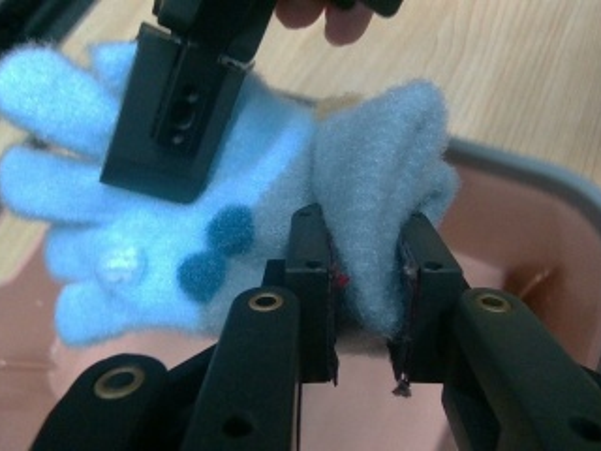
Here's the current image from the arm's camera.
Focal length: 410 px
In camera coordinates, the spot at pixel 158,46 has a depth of 104mm.
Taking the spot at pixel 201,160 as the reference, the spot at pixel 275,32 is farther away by 204mm.
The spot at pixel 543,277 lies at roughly 173mm from the camera.
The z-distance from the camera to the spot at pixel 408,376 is 80mm.
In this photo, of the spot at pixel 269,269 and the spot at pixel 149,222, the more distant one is the spot at pixel 149,222.
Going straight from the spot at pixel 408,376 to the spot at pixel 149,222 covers 86mm.
